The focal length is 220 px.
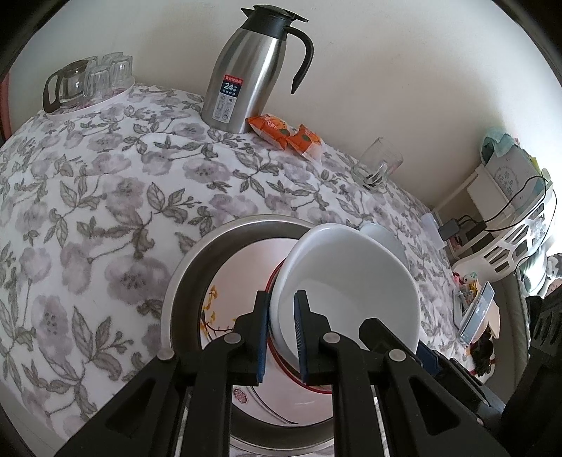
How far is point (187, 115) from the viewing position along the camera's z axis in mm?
362

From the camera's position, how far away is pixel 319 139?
1.379 ft

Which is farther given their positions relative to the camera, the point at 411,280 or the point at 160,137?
the point at 160,137

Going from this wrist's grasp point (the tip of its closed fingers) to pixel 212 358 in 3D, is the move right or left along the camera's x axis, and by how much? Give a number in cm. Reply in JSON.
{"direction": "left", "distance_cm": 2.4}

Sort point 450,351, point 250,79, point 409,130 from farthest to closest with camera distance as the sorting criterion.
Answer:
point 409,130 > point 450,351 > point 250,79

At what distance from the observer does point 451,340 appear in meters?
0.34

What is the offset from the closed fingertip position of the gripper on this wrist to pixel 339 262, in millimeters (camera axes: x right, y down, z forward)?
(47, -19, 34)

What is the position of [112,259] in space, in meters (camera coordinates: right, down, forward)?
(-0.183, 0.020, 0.183)

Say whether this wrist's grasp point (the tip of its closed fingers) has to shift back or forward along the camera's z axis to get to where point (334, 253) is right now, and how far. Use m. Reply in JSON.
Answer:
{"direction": "forward", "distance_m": 0.030}

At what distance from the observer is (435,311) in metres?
0.36

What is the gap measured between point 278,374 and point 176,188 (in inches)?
10.06

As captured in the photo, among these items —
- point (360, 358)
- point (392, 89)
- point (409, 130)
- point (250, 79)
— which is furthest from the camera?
point (409, 130)

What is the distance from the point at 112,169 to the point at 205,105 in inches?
8.77

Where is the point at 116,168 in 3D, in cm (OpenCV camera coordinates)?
(-24.0, -10.7, 23.4)

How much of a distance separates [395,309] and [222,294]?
0.471 feet

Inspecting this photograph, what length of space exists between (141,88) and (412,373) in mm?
677

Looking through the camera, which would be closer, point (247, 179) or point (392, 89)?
point (247, 179)

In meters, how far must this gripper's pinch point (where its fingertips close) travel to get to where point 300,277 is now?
0.03

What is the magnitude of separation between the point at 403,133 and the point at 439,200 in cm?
33.7

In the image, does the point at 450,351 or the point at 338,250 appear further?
the point at 450,351

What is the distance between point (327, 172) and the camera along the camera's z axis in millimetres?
418

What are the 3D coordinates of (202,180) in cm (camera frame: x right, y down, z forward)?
(-11.3, -8.8, 29.0)

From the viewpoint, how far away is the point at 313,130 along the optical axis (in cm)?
52.9

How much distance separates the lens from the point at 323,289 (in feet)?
0.56

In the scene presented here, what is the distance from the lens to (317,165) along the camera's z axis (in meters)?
0.42

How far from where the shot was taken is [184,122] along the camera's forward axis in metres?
0.35

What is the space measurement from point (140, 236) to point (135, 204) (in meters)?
0.05
